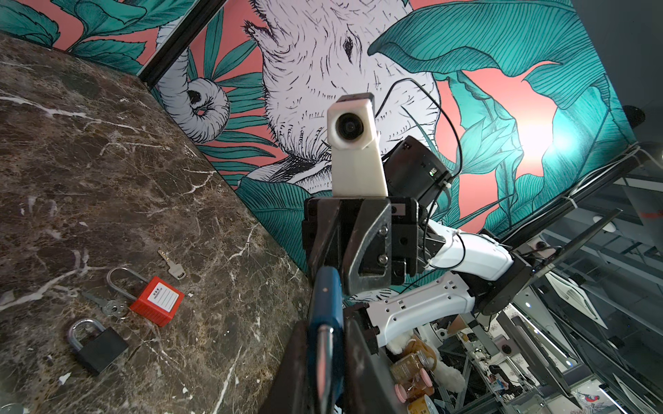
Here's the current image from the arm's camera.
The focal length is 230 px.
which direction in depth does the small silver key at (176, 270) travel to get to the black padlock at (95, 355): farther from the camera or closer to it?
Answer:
closer
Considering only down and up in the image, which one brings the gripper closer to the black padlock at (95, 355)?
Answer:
down
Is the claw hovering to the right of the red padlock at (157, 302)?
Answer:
yes
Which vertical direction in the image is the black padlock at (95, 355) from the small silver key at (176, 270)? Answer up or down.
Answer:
down
